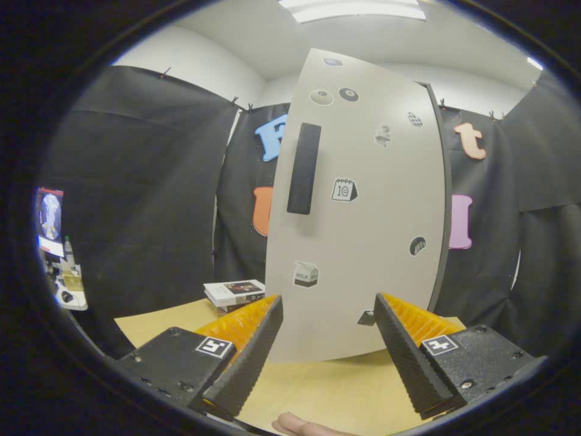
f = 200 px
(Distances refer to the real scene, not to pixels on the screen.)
Kindly provide the distance between the point at [236, 131] and the point at [435, 94].
Answer: 57.0 inches
Find the distance between the point at [435, 94] and the camera.
Answer: 32.1 inches
Find the depth of the point at [423, 350].
Answer: 2.2 inches
